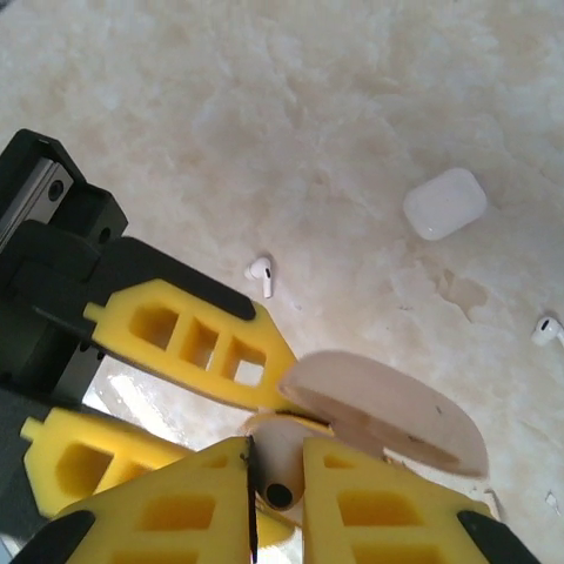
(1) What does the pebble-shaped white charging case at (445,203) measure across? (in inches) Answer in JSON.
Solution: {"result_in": 2.3}
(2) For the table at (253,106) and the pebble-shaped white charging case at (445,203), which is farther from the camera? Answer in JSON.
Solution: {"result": "table"}
